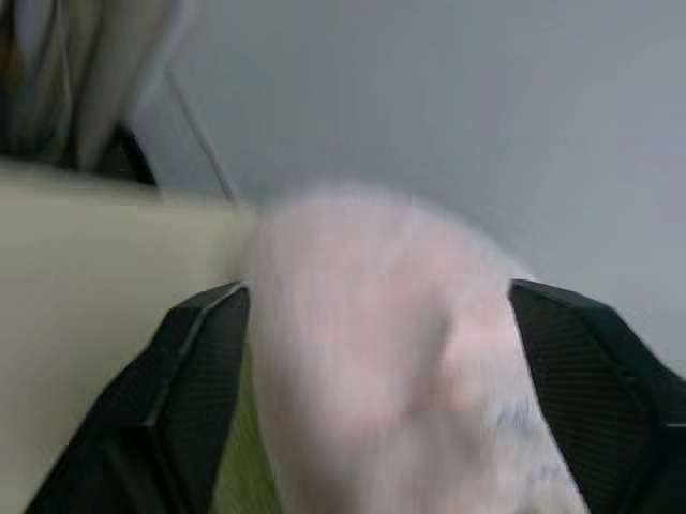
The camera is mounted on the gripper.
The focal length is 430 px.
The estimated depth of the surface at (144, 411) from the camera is 59 millimeters.
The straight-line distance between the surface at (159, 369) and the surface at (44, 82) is 1039 millimeters.
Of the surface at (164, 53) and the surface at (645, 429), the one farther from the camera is the surface at (164, 53).
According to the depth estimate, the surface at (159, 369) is 65 millimeters from the camera.
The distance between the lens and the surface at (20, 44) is 816 millimeters.
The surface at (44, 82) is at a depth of 844 millimeters.
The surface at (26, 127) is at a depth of 874 millimeters.
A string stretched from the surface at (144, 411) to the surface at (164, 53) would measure 969 millimeters.
